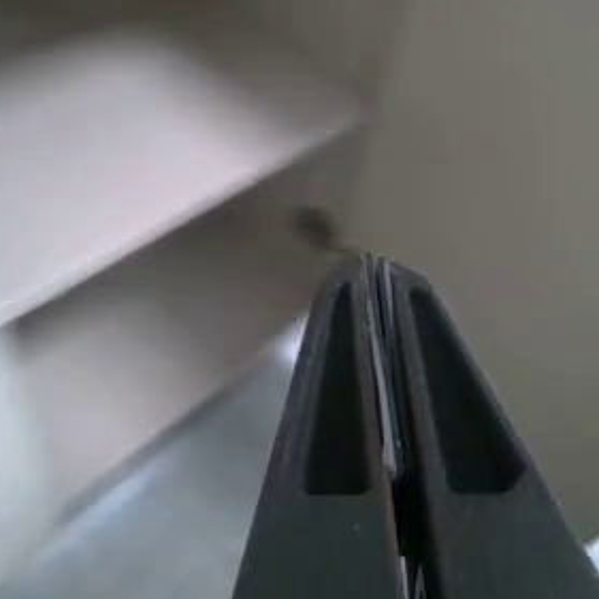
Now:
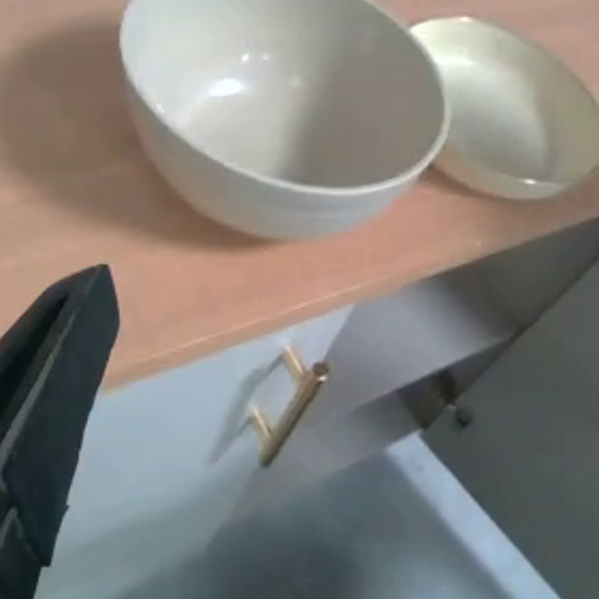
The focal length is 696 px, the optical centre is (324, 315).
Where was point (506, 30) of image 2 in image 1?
out of view
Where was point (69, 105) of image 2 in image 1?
out of view
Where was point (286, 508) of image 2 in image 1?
hidden
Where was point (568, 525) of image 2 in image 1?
out of view
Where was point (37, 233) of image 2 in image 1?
out of view
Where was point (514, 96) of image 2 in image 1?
out of view
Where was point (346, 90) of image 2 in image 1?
out of view
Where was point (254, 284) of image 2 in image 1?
out of view
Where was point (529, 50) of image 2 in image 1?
out of view
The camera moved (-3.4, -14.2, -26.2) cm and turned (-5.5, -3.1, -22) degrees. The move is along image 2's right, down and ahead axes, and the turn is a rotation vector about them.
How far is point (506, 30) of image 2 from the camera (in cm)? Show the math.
Same point in image 1: out of view, so can't triangulate
Estimated depth ≈ 45.1 cm
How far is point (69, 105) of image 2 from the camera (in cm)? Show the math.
Same point in image 1: out of view, so can't triangulate
Estimated depth ≈ 31.7 cm
